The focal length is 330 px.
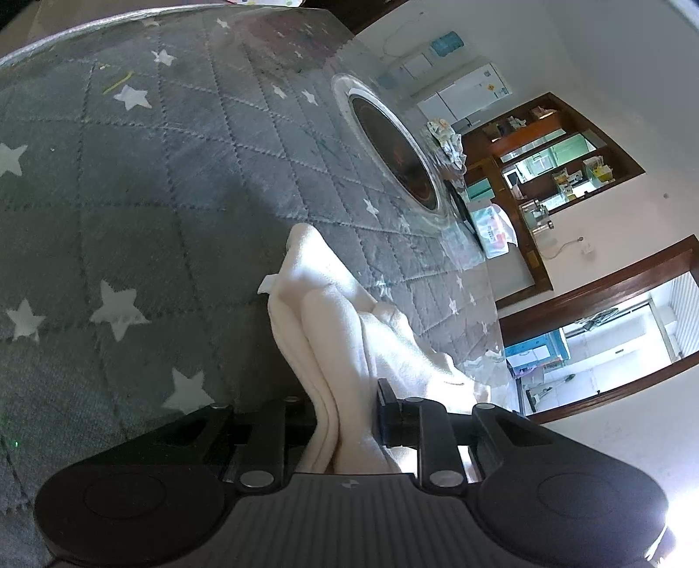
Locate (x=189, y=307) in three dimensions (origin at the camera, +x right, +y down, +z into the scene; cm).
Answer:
(-7.0, 0.0, 12.8)

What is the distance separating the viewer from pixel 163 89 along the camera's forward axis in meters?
0.15

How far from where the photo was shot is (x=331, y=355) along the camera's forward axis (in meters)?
0.12

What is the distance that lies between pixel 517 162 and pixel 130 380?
4392 millimetres

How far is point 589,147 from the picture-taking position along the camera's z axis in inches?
107.74

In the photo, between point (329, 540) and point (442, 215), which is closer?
point (329, 540)

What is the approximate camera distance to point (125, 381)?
0.10 meters

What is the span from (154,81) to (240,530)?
23.3 cm

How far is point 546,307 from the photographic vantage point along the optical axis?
79.43 inches

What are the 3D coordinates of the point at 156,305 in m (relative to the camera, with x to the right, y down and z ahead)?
(-0.080, 0.000, 0.116)

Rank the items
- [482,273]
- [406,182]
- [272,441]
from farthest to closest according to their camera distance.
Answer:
[482,273], [406,182], [272,441]

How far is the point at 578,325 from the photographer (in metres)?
3.03

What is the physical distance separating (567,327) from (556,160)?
82.06 inches

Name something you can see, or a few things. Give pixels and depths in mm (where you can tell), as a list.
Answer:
- cream garment [332,331]: 129 mm
- pale ring [393,152]

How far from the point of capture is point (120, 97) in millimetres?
119

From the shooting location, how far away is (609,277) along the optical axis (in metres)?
1.71

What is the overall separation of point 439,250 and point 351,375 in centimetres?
34.4

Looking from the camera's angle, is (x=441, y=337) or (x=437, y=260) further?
(x=437, y=260)
